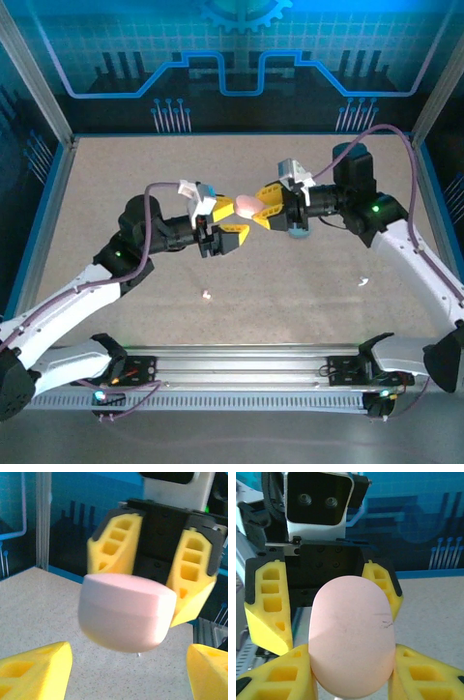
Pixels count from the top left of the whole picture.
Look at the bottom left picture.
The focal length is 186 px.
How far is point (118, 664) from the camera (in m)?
0.468
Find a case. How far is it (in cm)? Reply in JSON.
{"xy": [126, 614], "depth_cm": 6.2}
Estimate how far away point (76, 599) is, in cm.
67.2
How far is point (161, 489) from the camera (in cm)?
15.0
